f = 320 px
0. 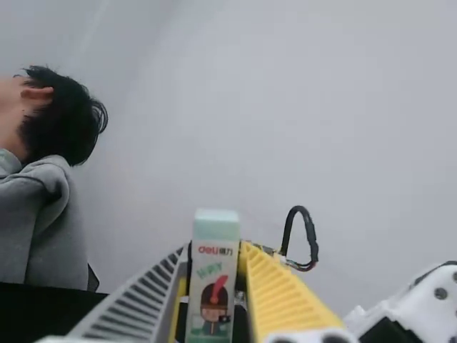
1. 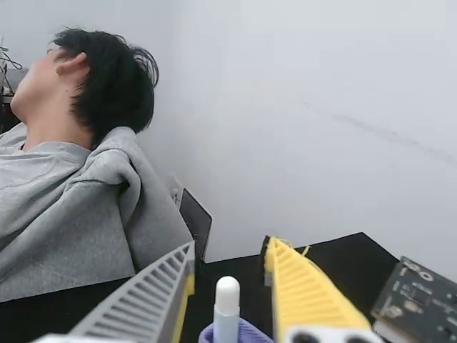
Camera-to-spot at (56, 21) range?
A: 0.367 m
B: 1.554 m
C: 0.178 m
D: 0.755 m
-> B
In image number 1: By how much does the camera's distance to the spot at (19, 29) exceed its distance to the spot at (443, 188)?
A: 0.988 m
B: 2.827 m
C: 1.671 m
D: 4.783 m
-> A
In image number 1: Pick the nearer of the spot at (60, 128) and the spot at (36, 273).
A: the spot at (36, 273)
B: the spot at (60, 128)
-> A
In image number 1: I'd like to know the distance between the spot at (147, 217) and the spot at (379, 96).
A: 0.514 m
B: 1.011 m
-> A
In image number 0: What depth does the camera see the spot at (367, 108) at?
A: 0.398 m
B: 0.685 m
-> B
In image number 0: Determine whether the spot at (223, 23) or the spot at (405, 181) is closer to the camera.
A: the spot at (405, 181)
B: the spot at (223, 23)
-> A
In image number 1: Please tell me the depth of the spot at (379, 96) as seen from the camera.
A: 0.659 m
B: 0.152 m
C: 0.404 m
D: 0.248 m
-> A
